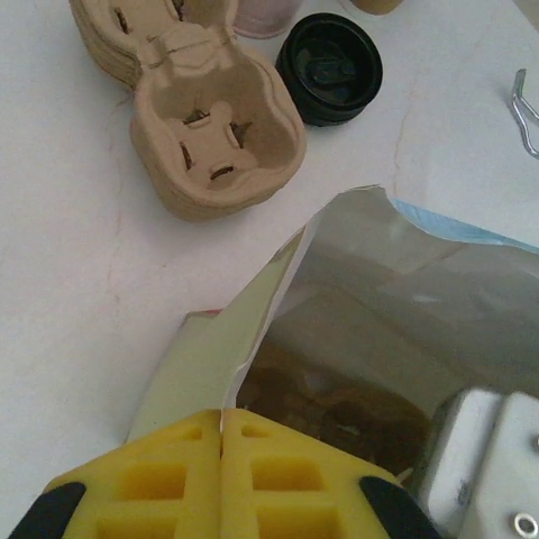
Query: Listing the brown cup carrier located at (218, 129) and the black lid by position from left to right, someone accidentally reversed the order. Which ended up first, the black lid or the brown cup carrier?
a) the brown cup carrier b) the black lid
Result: b
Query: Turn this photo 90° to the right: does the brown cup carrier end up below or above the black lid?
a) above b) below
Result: a
